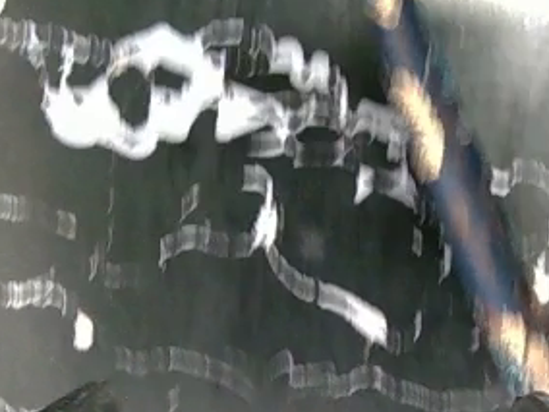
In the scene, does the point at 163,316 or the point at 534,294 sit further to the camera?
the point at 163,316

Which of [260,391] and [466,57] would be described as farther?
[260,391]

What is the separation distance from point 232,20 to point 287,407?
0.095 meters

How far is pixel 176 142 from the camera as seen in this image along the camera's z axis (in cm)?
18.3

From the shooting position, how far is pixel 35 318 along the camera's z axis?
0.201 meters

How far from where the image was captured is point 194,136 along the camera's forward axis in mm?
182

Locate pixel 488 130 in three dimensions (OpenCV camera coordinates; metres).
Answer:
(0.047, -0.017, 0.168)

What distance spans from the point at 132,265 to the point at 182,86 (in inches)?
1.83

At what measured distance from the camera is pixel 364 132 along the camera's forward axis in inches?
6.83

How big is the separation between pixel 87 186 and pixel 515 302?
0.347ft

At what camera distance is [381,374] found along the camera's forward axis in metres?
0.184

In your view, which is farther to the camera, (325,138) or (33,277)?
(33,277)

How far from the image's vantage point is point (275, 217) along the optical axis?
0.596 ft

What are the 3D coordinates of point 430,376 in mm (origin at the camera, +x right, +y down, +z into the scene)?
(39, 42, 182)

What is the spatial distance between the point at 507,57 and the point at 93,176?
100 millimetres

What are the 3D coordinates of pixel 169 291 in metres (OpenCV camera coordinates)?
(-0.026, 0.022, 0.192)

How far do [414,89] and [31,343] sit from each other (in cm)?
11.9

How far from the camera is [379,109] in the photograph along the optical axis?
17.2 centimetres

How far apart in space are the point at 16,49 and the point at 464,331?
125 millimetres

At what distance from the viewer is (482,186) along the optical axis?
6.69 inches

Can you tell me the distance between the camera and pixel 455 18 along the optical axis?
0.165 meters
